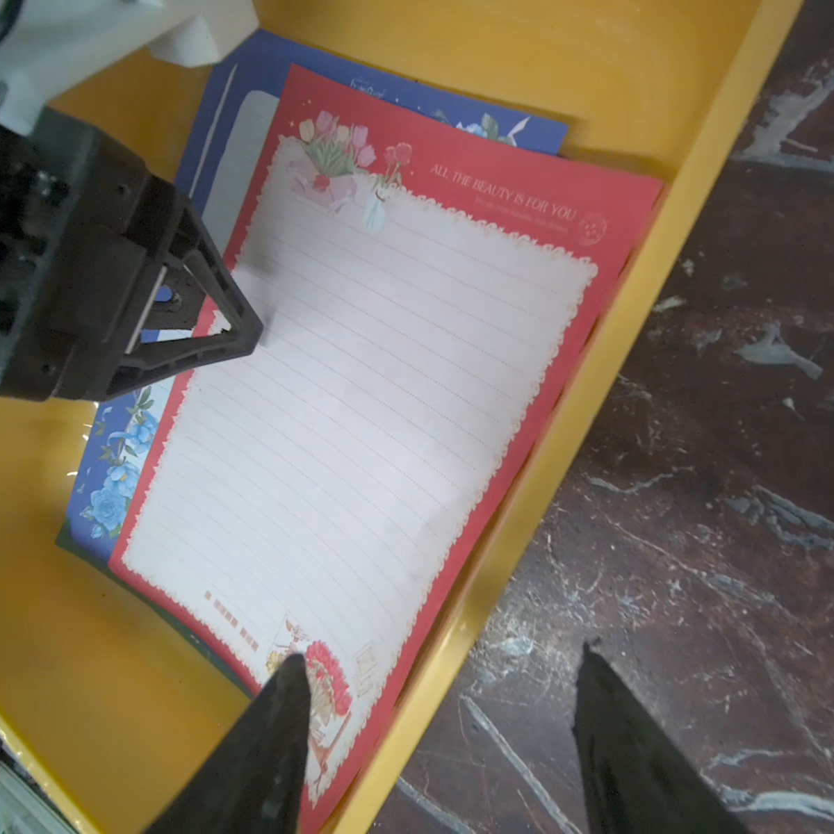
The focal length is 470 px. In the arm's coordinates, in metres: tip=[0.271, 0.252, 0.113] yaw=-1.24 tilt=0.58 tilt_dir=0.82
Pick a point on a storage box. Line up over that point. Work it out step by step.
Storage box: pixel (105, 702)
Going straight down, the gripper lands at: (475, 623)
Gap right in the picture ≈ -0.171 m
Gap up in the picture ≈ -0.063 m
Picture right, in the arm's axes = (cos(yaw), sin(yaw)) = (cos(-1.24), sin(-1.24)) = (0.325, -0.946)
Picture up, in the arm's axes = (-sin(yaw), cos(yaw)) = (0.946, 0.325)
Move = gap right × picture right + gap up × picture up = -0.171 × (0.325, -0.946) + (-0.063) × (0.946, 0.325) = (-0.115, 0.141) m
Goal = tip + move = (0.271, 0.252) + (-0.115, 0.141) = (0.156, 0.393) m
Length of the move = √((-0.115)² + 0.141²) = 0.182 m
Lined up before moving (within 0.02 m)? 0.182 ≥ 0.02, so no
